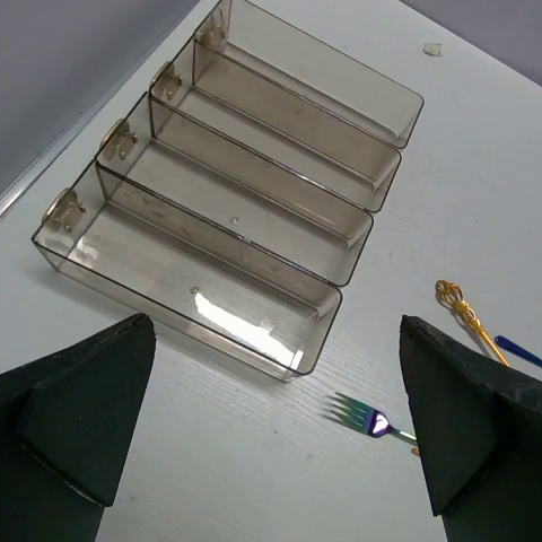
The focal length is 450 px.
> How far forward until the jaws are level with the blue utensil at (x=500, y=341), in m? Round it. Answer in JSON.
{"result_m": 0.15}
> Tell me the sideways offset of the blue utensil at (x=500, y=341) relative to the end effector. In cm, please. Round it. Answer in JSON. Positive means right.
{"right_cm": 22}
